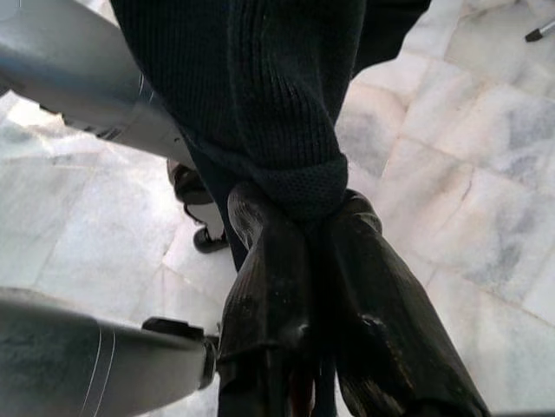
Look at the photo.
Question: Could you figure out which of the point at (212,133) and the point at (504,327) is farther away? Reply in plain English.
Answer: Out of the point at (212,133) and the point at (504,327), the one further from the camera is the point at (504,327).

Question: Can you tell me whether the point at (197,106) or the point at (545,311) is closer to the camera? Reply in plain English.
Answer: Of the point at (197,106) and the point at (545,311), the shallower in depth is the point at (197,106).

Question: What's the distance between the point at (47,154) and the point at (197,106)? Reply in plain English.
Answer: The distance of the point at (47,154) from the point at (197,106) is about 0.998 m.

